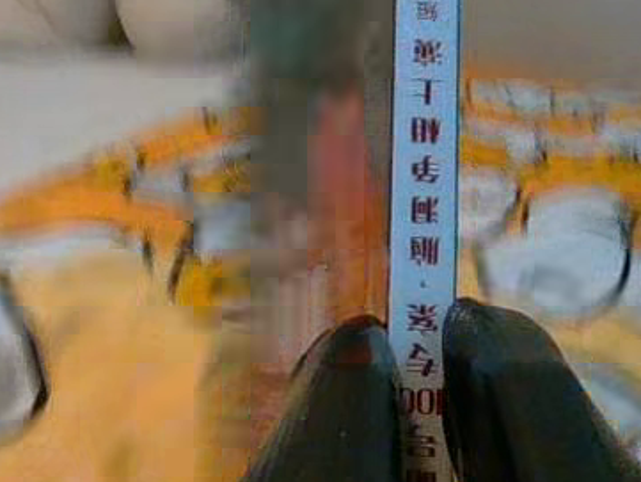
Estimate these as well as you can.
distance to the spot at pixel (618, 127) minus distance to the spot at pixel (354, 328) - 31 in
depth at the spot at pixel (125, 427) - 11 in
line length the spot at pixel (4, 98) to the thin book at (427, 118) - 37 in
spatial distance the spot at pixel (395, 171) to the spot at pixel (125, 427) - 8 in
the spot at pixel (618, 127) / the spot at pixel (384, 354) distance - 34 in
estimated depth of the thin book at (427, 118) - 4 in
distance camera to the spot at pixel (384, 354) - 3 in
